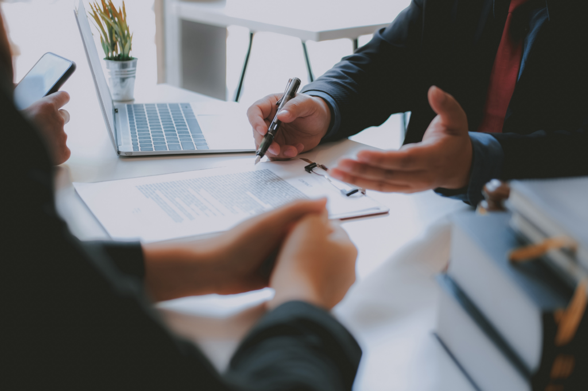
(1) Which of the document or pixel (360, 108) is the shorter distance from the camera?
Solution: the document
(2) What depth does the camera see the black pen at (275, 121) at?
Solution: 816 millimetres
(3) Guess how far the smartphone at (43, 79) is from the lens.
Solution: 861 millimetres
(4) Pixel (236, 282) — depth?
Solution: 581 millimetres
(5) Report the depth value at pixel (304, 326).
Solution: 490 millimetres
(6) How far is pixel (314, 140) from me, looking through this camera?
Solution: 861 millimetres
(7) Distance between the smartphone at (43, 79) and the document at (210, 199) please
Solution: 321 millimetres
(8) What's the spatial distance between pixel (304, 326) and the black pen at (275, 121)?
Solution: 378 millimetres
